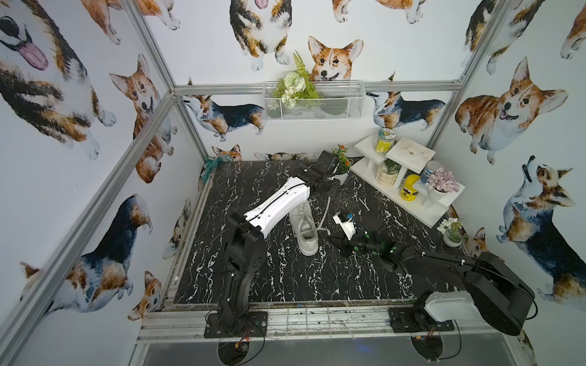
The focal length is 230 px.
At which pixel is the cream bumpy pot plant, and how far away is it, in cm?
(386, 174), 105.5 cm
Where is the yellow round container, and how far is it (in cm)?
(407, 193), 100.9 cm
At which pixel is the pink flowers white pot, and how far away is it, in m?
(442, 182), 0.804 m
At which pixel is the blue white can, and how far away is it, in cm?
(431, 167), 87.0 cm
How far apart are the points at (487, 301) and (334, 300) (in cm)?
48.8
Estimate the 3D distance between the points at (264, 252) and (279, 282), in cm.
37.1
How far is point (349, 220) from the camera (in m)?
0.736
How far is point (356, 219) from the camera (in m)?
1.011
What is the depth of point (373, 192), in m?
1.104
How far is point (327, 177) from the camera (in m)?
0.779
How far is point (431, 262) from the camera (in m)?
0.547
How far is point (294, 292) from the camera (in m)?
0.820
